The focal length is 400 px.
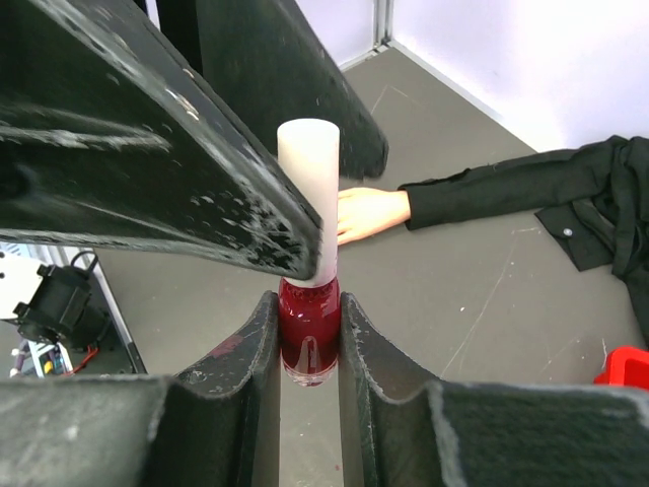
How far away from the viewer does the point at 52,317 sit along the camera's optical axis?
0.450m

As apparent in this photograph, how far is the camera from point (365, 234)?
59.7 centimetres

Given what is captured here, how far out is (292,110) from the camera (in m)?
0.114

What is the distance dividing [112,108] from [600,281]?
2.121 feet

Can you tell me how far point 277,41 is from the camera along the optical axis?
10.5cm

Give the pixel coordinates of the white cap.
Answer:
(309, 193)

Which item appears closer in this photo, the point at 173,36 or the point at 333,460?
the point at 173,36

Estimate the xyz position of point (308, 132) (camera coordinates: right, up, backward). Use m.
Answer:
(-0.003, 0.026, -0.089)

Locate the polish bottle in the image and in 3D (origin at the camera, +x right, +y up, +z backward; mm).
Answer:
(309, 335), at (-4, -26, -118)

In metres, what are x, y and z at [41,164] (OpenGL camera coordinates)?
(-0.059, 0.017, -0.082)

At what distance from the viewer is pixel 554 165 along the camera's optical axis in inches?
23.64

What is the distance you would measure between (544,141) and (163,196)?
75.2 centimetres

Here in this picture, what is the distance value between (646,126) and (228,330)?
64.5 cm

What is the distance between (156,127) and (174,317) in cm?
55.3

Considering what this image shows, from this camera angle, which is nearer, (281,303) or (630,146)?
(281,303)

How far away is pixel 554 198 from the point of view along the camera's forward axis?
23.61 inches

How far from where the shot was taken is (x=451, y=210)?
59.1cm

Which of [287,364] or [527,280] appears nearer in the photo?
[287,364]

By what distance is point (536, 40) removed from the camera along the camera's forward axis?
0.609 meters
